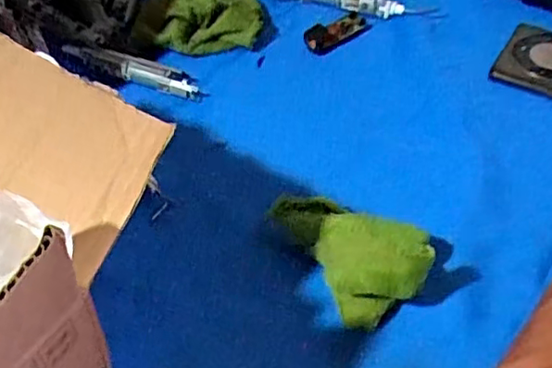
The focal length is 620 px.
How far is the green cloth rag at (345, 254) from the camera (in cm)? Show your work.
Edge pixels: (284, 196), (375, 328)
True span ≈ 9.5 cm
Span in the image = sqrt((375 - 284)^2 + (328 - 196)^2) = 160 px
Depth = focal length * true span / span in the image = 620 * 9.5 / 160 = 36.8 cm
